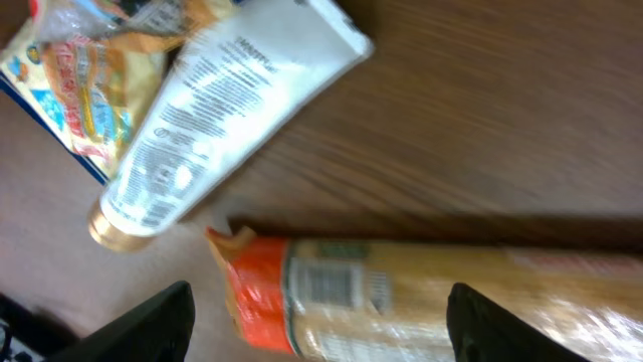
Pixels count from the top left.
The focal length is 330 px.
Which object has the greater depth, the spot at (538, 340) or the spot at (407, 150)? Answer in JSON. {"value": "spot at (407, 150)"}
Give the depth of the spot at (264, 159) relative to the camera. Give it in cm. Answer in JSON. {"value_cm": 21.3}
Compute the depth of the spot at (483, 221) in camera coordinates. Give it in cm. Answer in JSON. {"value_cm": 17.5}
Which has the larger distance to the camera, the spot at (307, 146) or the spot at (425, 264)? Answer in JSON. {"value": "spot at (307, 146)"}
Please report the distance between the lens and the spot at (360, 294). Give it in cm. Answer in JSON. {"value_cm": 17.5}
